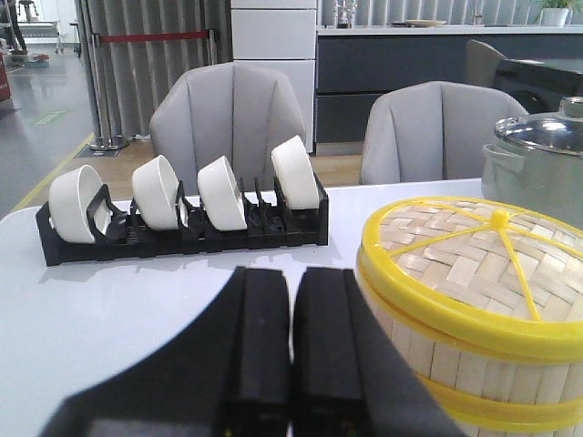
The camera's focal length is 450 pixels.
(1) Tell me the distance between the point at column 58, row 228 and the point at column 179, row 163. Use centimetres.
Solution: 84.2
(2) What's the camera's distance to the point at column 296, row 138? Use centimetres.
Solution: 67.1
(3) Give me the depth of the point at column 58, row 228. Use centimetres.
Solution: 61.5
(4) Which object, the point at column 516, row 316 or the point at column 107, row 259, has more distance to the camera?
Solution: point at column 107, row 259
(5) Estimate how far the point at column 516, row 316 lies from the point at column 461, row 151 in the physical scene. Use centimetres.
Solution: 86.7
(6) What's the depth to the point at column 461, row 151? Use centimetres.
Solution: 110.3
